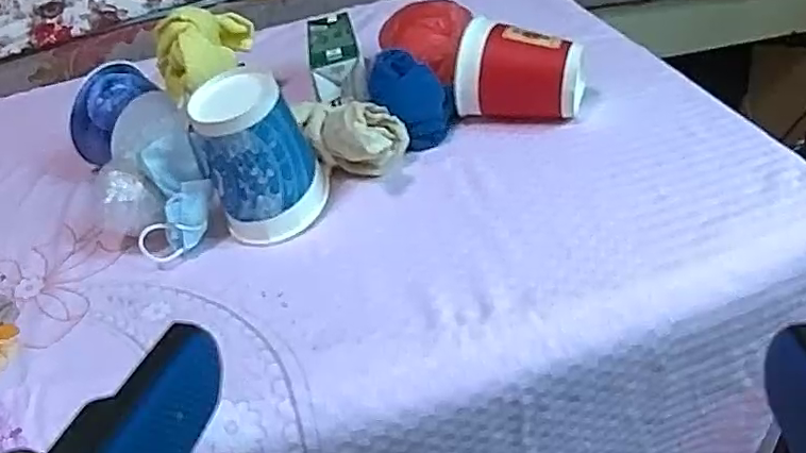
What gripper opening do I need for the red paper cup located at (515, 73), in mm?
85 mm
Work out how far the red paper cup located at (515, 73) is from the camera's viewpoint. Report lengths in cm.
43.6 cm
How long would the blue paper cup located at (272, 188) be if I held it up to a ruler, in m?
0.102 m
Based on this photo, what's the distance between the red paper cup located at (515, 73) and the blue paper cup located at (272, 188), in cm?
17.8 cm
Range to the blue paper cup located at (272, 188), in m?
0.352 m
